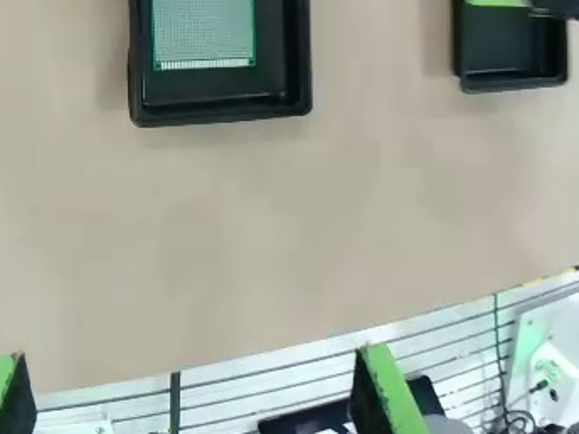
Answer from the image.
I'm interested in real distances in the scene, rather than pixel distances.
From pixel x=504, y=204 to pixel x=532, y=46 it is 6.3in.
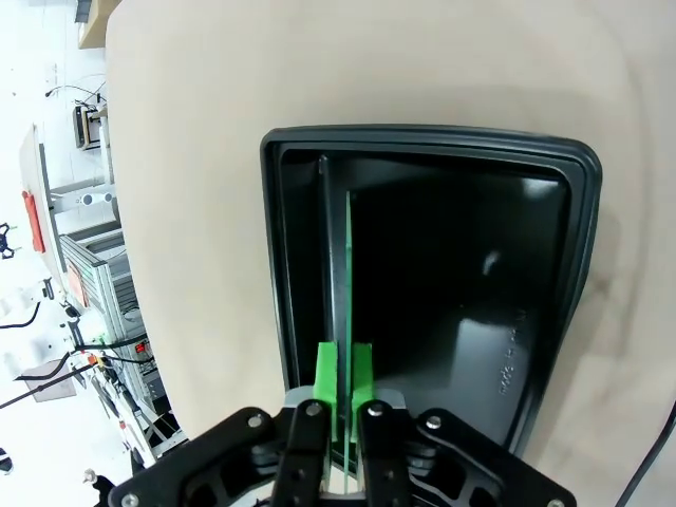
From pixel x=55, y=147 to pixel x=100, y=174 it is 17.3in.
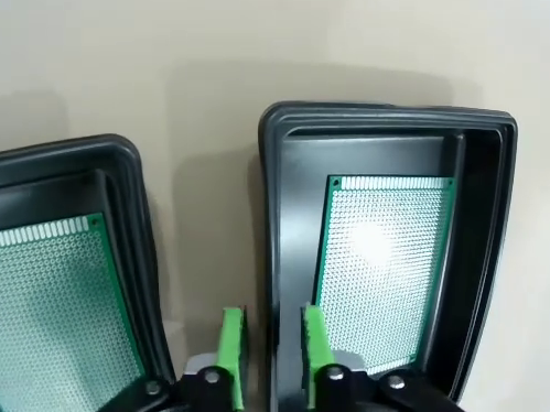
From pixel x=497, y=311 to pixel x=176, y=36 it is 11.2in.
